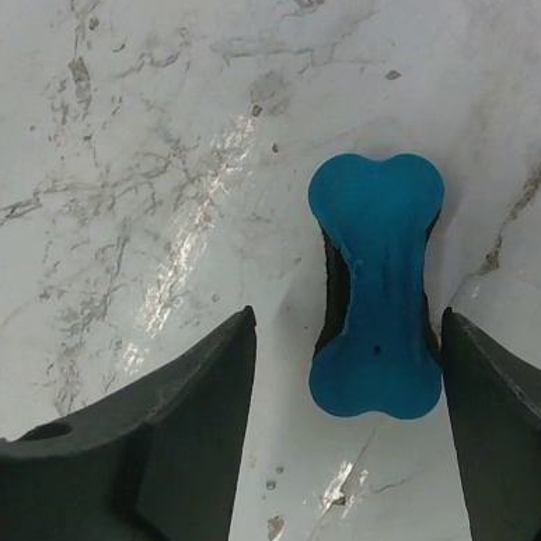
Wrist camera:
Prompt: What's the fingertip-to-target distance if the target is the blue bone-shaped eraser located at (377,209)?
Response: ~3.3cm

